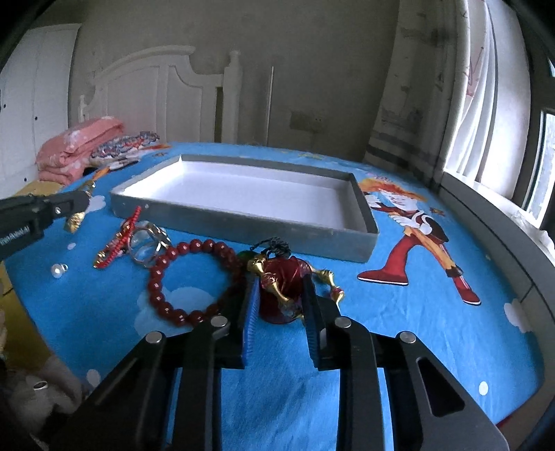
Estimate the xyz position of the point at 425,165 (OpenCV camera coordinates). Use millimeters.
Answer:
(408, -180, 474)

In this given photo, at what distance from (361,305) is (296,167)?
0.235m

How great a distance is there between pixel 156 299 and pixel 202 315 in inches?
1.41

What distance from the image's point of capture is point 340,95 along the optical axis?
807 mm

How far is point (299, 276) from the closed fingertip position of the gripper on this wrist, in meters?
0.016

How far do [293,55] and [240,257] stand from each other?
3.320 ft

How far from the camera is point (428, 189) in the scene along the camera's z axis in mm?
435

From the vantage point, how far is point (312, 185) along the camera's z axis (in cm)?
32.3

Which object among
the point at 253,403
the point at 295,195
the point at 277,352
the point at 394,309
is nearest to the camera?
the point at 253,403

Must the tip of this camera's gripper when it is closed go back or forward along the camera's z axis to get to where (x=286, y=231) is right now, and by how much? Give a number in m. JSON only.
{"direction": "forward", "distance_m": 0.049}

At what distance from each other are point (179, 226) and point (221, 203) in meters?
0.069

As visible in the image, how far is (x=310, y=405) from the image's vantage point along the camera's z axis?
0.083 metres

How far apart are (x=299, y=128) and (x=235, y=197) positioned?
2.649ft

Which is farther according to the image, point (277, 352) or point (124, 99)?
point (124, 99)

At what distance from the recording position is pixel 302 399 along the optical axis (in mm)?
86

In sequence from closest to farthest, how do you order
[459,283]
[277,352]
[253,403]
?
[253,403] → [277,352] → [459,283]

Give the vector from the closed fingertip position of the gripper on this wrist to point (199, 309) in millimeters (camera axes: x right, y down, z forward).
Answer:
(-54, 16, 1)

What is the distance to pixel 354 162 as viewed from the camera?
525 mm

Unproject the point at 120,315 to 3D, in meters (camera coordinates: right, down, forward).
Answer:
(-0.110, 0.059, 0.111)

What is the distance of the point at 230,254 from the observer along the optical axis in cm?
16.4

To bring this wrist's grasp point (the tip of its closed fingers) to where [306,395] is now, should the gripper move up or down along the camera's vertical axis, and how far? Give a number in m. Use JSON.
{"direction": "down", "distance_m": 0.051}

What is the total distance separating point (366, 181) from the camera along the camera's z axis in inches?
15.73

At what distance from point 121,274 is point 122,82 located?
1.504 m

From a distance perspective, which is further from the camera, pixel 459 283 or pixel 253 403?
pixel 459 283

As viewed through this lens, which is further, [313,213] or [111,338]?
[313,213]

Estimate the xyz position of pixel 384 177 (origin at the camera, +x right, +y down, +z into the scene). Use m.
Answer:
(0.246, -0.123, 0.448)

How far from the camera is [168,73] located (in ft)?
2.716
